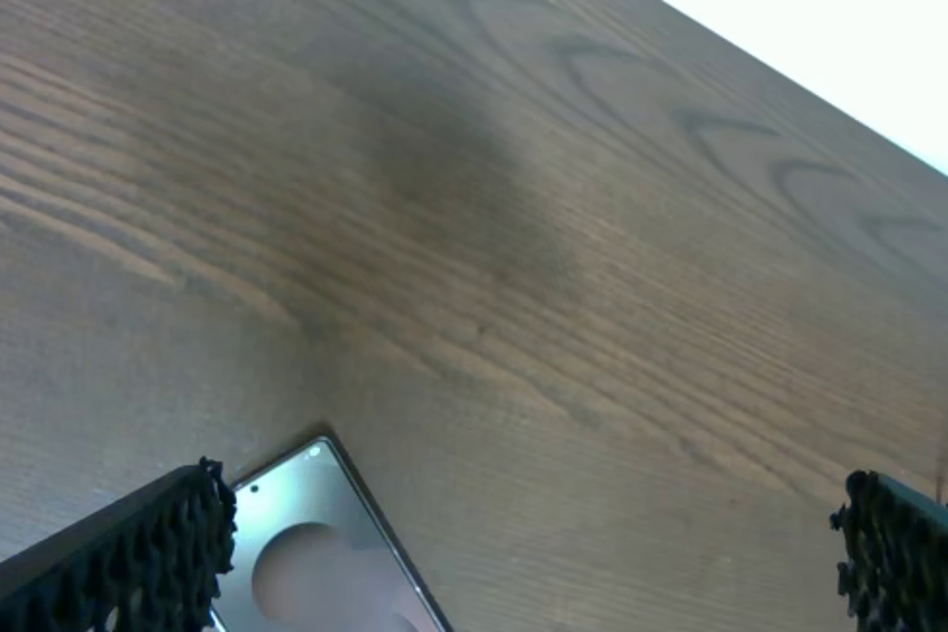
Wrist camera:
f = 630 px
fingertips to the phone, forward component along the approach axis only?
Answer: about 13.6 centimetres
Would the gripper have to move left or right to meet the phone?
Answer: left
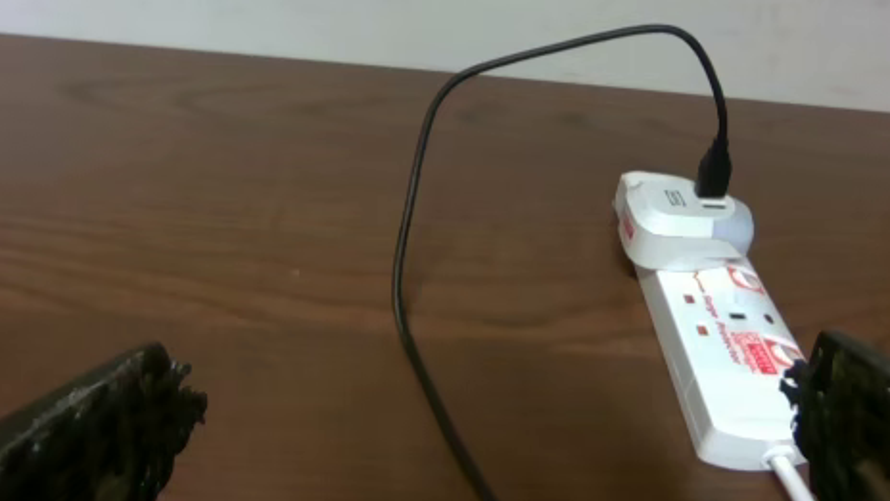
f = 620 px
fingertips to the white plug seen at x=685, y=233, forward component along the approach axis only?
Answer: about 22.3 centimetres
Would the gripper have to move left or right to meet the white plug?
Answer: right
